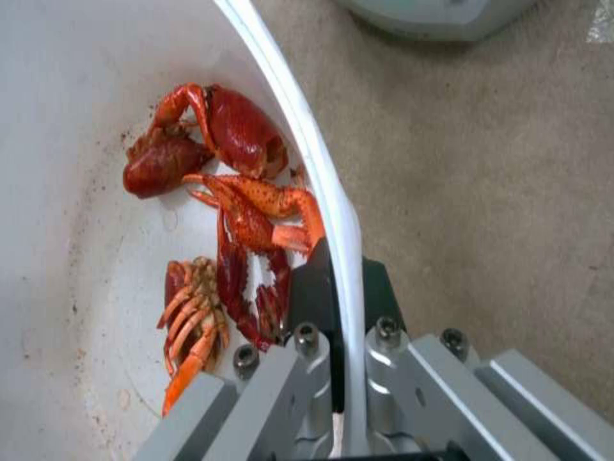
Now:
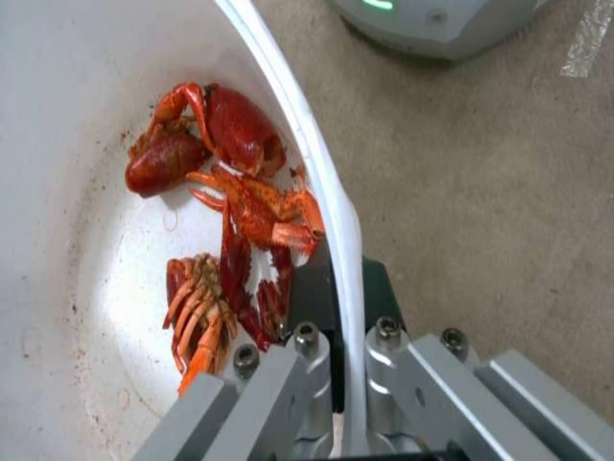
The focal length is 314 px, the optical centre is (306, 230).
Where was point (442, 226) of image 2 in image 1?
[469, 213]
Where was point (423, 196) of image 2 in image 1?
[447, 184]
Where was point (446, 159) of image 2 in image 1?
[468, 144]
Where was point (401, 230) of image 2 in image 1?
[426, 222]
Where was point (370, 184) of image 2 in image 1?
[390, 179]
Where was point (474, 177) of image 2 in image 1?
[500, 159]
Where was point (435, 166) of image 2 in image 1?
[458, 153]
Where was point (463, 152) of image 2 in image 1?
[486, 135]
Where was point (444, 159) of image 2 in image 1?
[466, 144]
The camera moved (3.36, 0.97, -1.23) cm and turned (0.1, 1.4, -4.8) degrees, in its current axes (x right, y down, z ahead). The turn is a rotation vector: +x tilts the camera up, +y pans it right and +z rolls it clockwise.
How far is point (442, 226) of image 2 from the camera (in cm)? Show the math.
Same point in image 1: (469, 213)
Lens distortion: small
Corrected for the turn = (469, 213) rotated by (-0.1, -1.4, 4.8) degrees = (460, 227)
Shift in x = 460 − 442 = 18 px
Pixels from centre = 460 − 306 = 154 px
Depth = (focal length × move right − pixels from centre × move ahead) / shift = (314 × 3.36 − 154 × (-1.23)) / 18 = (1055.04 − (-189.42)) / 18 = 1244.46 / 18 = 69.1 cm
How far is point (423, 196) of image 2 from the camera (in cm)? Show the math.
Same point in image 1: (447, 184)
Lens distortion: small, but non-square pixels can throw off triangulation
Depth by eye ≈ 71.7 cm
